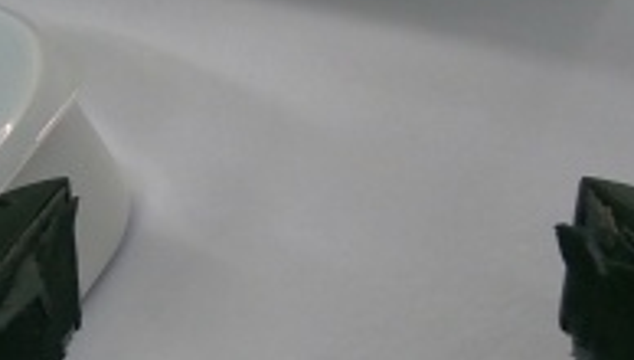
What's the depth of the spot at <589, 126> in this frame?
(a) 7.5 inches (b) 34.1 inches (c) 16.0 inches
(a) 7.5 inches
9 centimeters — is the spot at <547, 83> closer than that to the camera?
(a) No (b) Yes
(a) No
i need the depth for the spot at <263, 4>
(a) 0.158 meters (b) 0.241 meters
(b) 0.241 meters
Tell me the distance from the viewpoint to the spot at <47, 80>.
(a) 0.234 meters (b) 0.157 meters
(b) 0.157 meters
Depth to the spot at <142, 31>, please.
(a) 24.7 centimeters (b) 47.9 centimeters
(a) 24.7 centimeters
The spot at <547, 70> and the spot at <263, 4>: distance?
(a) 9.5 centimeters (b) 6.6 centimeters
(a) 9.5 centimeters
